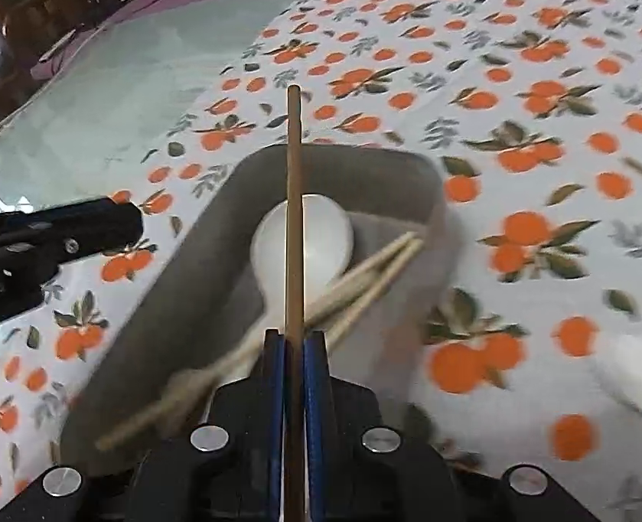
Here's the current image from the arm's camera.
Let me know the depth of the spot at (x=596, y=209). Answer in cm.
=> Its depth is about 23.4 cm.
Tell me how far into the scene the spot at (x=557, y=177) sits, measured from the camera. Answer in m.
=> The camera is 0.256 m from the spot at (x=557, y=177).
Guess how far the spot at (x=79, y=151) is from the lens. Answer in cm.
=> The depth is 49.7 cm.
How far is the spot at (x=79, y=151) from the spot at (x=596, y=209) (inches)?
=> Around 20.7 in.
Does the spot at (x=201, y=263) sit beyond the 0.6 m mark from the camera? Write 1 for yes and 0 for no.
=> 0
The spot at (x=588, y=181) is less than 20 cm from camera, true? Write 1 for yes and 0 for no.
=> 0
